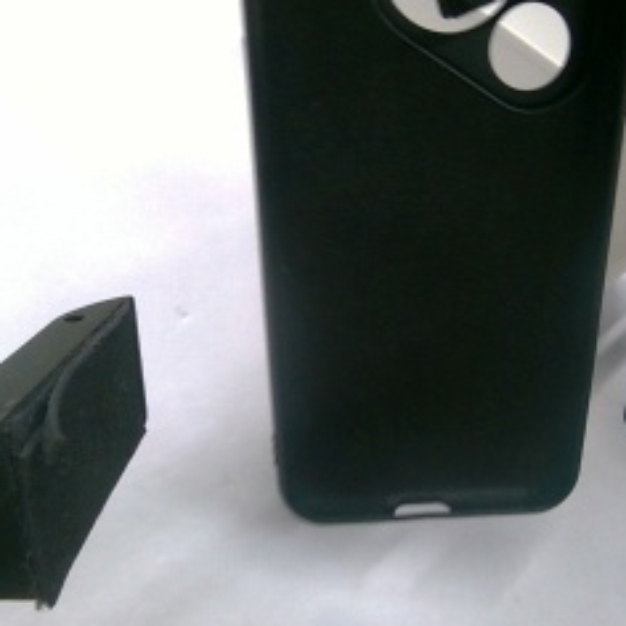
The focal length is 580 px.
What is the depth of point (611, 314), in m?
0.306
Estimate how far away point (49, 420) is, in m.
0.066
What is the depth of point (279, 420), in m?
0.134
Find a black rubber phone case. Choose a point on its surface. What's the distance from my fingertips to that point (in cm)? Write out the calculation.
Where the fingertips would meet: at (377, 328), depth ≈ 11.2 cm
Black rubber phone case: at (436, 173), depth ≈ 12.1 cm
Ahead = object depth − fingertip depth = 12.1 − 11.2 = 0.9 cm
Right of the fingertips ≈ 1.3 cm
Down from the fingertips ≈ -3.2 cm
Straight-line distance = √(ahead² + right² + down²) = √(0.9² + 1.3² + (-3.2)²) = 3.6 cm
